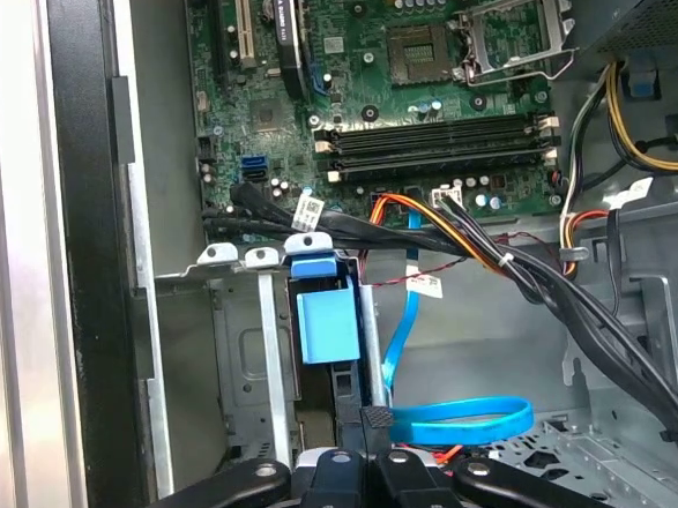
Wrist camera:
Can you measure the surface at x=195, y=357 to the surface at x=12, y=500? No need to be exact. Spell it out.
One hundred thirty millimetres
what is distance of the surface at x=64, y=454 to the camera
No need to be exact. Spell it out.
One hundred forty-nine millimetres
How far is the surface at x=12, y=500 from where the picture was taken? No need to be exact. Spell it out.
One hundred forty-six millimetres
Say which is more distant from the camera: the surface at x=587, y=344 or the surface at x=437, y=249.
The surface at x=437, y=249
I'm wondering how far the surface at x=256, y=467 is from the surface at x=437, y=249. No need to be exact. Spell it out.
One hundred seventy-nine millimetres
From this vantage point, how far off is the surface at x=326, y=43? No need to be exact. Spell it out.
Three hundred sixteen millimetres
